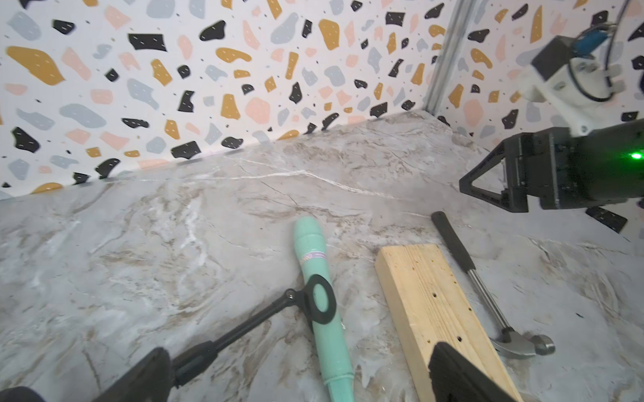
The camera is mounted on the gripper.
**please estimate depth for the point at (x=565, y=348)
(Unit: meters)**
0.328 m from the camera.

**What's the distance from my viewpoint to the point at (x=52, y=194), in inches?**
Around 16.9 in.

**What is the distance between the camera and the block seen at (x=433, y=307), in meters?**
Roughly 0.306 m.

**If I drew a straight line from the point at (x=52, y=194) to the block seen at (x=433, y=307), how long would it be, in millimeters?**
Best guess: 625 mm.

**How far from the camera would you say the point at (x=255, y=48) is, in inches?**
About 19.8 in.

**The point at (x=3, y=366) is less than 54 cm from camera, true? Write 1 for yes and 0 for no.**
1

